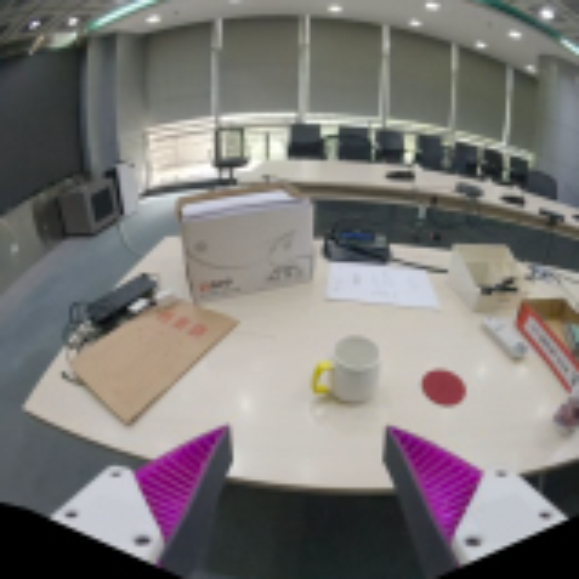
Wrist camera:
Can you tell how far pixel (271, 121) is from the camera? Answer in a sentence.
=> The camera is 4.72m from pixel (271, 121).
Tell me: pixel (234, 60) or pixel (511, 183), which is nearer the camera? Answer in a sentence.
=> That's pixel (234, 60).
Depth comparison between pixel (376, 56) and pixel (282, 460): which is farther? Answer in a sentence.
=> That's pixel (376, 56).
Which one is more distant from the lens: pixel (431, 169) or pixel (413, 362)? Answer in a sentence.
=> Pixel (431, 169) is the farther one.
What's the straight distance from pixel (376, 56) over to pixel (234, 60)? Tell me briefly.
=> About 2.35m apart.
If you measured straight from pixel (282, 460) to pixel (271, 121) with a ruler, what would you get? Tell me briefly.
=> Estimated: 5.26m.
